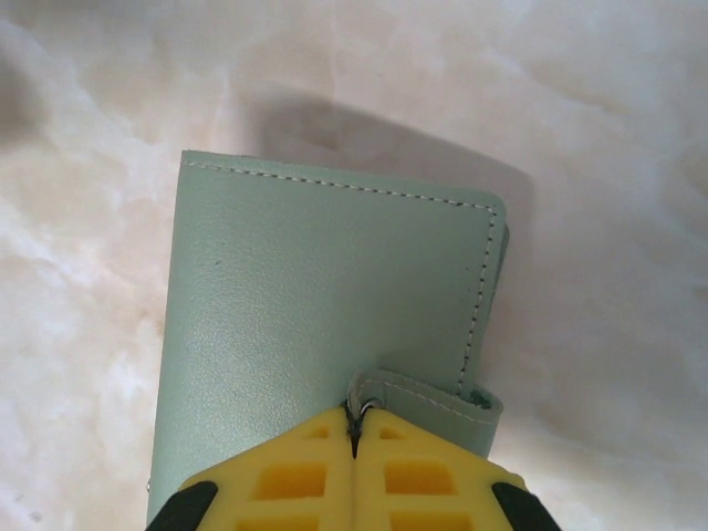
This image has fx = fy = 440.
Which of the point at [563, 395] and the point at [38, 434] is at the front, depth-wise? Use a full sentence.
Of the point at [563, 395] and the point at [38, 434], the lower depth value goes to the point at [563, 395].

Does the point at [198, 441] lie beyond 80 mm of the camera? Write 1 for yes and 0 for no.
1

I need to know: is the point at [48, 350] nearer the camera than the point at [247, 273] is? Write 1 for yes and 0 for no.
0

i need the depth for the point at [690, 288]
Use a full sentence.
Relative to the camera, the point at [690, 288] sits at a depth of 92 mm.

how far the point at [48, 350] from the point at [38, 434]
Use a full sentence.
A straight line from the point at [48, 350] to the point at [38, 434] would be 34 mm long.

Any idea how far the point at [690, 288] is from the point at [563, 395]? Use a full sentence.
Taking depth into account, the point at [690, 288] and the point at [563, 395] are 36 mm apart.

